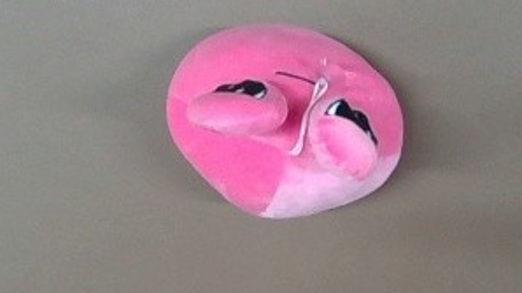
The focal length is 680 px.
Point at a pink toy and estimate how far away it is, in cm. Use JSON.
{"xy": [282, 116], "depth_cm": 43.4}
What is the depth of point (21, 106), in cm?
62.3
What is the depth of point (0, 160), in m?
0.640
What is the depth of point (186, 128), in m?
0.516
